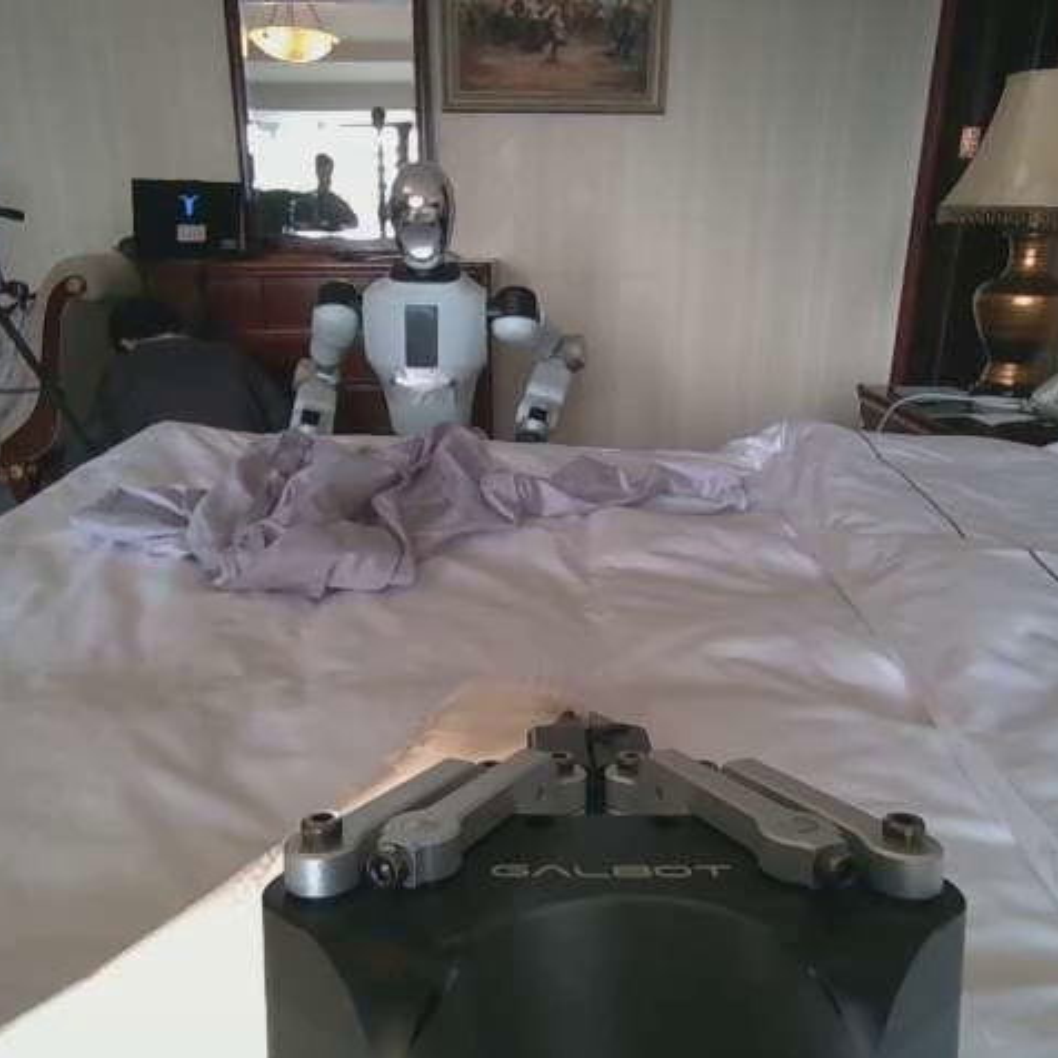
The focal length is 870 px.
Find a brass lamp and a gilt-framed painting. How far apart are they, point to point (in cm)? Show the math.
Brass lamp: at (1045, 172), depth ≈ 190.7 cm
Gilt-framed painting: at (512, 54), depth ≈ 308.1 cm
Gap in the image plane ≈ 152.2 cm
Depth gap = 308.1 - 190.7 = 117.4 cm
Distance = √(gap in the image plane² + depth gap²) = √(152.2² + 117.4²) = 192.2 cm
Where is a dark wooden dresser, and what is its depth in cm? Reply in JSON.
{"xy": [250, 301], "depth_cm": 289.9}
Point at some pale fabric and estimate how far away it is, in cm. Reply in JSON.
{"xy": [83, 734], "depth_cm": 62.1}
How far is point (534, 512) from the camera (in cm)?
114.6
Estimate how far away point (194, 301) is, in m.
2.896
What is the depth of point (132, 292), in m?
2.809
